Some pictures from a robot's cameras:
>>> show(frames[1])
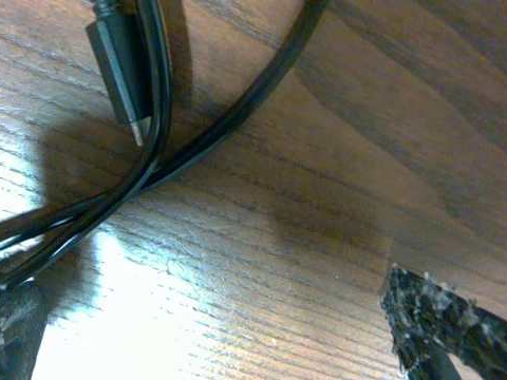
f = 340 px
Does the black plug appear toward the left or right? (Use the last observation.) Left.
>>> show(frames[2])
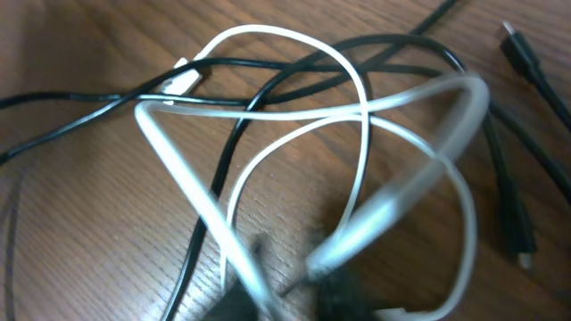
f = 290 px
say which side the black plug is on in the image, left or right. Right.
